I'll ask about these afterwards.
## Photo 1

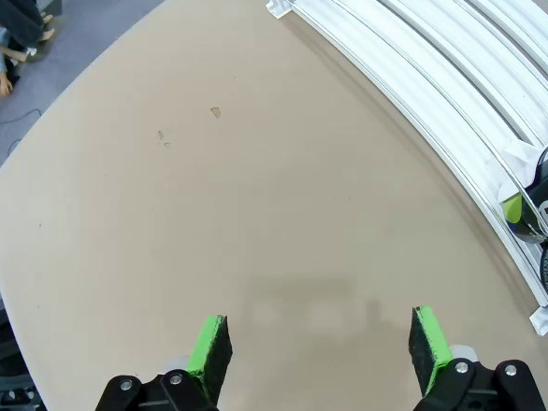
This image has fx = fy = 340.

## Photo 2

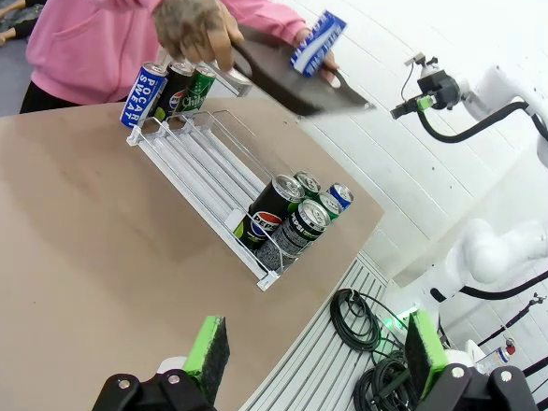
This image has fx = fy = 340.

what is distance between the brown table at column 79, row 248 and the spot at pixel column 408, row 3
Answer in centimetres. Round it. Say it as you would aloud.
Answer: One hundred ninety-seven centimetres
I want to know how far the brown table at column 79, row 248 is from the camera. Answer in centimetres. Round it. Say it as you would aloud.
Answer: Thirty-nine centimetres
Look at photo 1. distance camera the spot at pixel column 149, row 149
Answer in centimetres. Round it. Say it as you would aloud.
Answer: Thirty centimetres
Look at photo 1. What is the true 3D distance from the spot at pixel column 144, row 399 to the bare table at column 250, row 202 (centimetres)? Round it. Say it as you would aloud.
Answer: Nineteen centimetres
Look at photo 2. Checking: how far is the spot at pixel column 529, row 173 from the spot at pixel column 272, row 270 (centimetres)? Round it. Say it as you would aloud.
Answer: One hundred seventy-one centimetres
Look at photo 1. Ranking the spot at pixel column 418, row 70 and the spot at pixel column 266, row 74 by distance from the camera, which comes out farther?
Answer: The spot at pixel column 266, row 74
